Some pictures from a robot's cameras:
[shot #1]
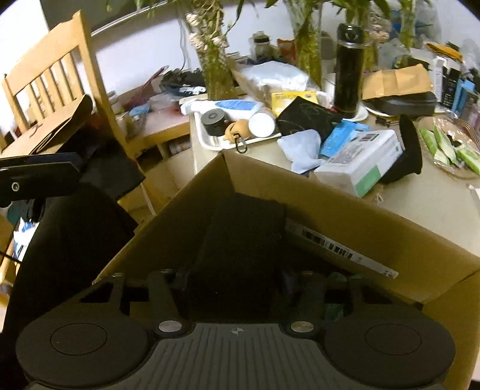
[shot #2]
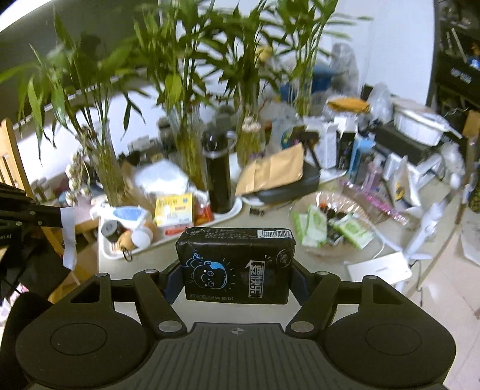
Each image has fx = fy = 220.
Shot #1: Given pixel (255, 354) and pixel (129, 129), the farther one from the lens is pixel (129, 129).
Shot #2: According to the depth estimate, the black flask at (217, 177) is 57.4 cm from the camera.
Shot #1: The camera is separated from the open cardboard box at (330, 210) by 16.9 cm.
